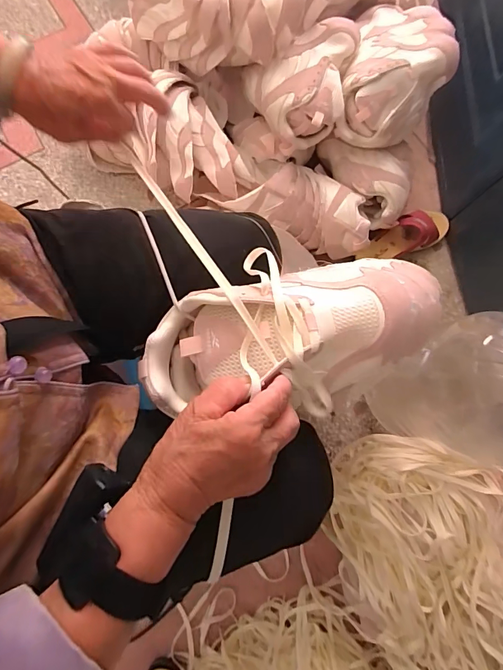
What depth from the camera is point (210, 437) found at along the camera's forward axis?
0.271 m

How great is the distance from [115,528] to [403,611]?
0.543 m

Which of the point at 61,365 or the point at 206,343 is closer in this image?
the point at 61,365

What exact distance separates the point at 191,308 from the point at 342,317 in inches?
5.35

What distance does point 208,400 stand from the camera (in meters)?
0.290

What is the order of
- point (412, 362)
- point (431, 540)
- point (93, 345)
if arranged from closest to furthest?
point (93, 345)
point (431, 540)
point (412, 362)

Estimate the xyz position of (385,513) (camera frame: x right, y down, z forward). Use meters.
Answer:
(0.185, 0.234, 0.581)

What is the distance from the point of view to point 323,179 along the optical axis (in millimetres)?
727

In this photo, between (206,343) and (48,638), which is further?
(206,343)

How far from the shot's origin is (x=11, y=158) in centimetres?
82.1

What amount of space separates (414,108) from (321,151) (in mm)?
194

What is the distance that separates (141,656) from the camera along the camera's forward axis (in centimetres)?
73.7

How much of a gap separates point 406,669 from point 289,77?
3.087 feet

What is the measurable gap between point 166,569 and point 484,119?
2.756ft

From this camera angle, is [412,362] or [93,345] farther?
[412,362]

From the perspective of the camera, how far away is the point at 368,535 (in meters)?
0.598

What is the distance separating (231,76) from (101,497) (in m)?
0.891

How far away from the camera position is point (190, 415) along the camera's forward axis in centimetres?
28.3

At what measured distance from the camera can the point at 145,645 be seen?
0.743m

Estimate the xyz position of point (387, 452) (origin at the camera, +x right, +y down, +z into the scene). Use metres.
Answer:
(0.195, 0.157, 0.594)

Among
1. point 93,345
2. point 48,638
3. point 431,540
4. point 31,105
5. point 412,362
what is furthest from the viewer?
point 412,362

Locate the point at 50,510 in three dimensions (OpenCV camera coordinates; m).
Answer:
(-0.154, 0.127, 0.320)

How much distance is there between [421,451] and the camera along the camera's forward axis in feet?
1.906
